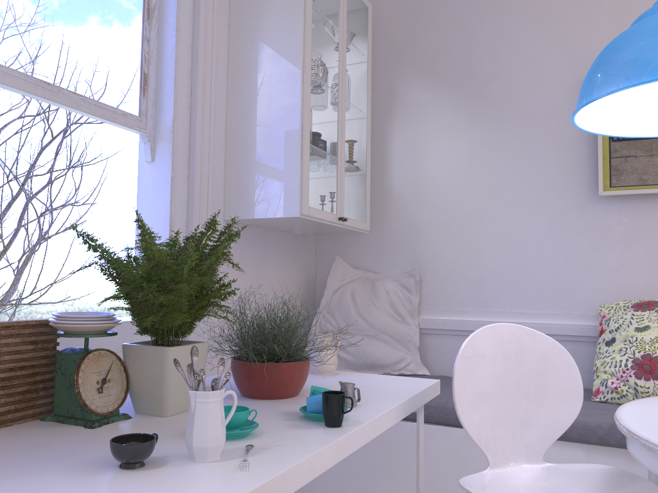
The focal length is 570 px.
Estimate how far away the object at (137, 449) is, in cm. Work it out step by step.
Edge pixels: (109, 441), (157, 441)
Physical span ≈ 8.5 cm
Span in the image = 157 - 109 = 48 px
Distance from the camera = focal length · physical span / span in the image = 570 · 8.5 / 48 = 100.9 cm
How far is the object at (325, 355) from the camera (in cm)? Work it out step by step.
Edge pixels: (330, 330), (326, 375)
Physical span ≈ 16.9 cm
Span in the image = √((330 - 326)² + (375 - 330)²) = 45 px
Distance from the camera = focal length · physical span / span in the image = 570 · 16.9 / 45 = 214.1 cm
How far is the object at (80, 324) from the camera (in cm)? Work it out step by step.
Edge pixels: (49, 322), (121, 322)
Physical span ≈ 17.4 cm
Span in the image = 121 - 49 = 72 px
Distance from the camera = focal length · physical span / span in the image = 570 · 17.4 / 72 = 137.8 cm
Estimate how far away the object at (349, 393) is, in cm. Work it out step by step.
Edge pixels: (348, 382), (348, 406)
Physical span ≈ 6.7 cm
Span in the image = 406 - 382 = 24 px
Distance from the camera = focal length · physical span / span in the image = 570 · 6.7 / 24 = 159.1 cm
